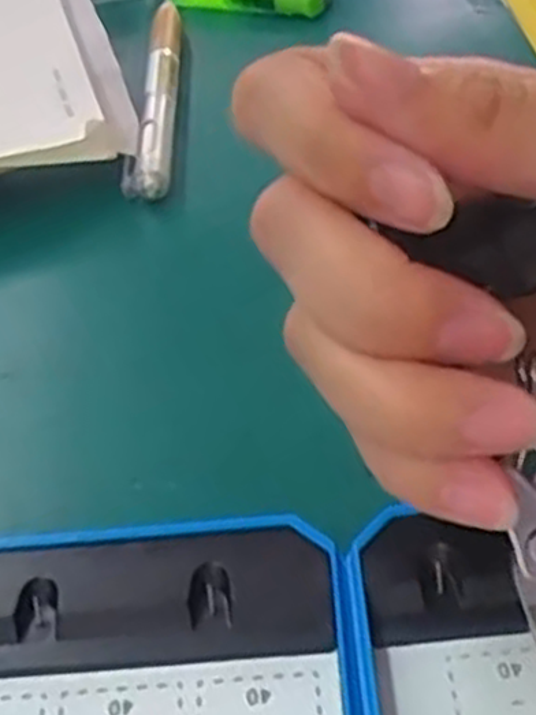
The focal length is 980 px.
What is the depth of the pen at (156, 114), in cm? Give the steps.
Opposite edges: (169, 0), (141, 200)
Physical span across the view ≈ 7.3 cm
Span in the image = √((169 − 141)² + (200 − 0)²) = 202 px
Distance = focal length × physical span / span in the image = 980 × 7.3 / 202 = 35.4 cm
